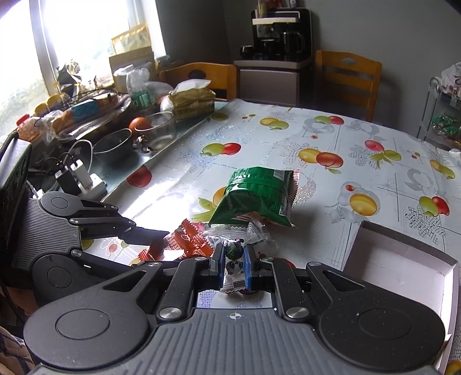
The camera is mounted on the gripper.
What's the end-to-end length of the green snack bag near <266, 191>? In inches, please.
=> 4.1 inches
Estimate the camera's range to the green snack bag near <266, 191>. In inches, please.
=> 11.2 inches
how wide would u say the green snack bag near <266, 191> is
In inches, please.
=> 2.7 inches
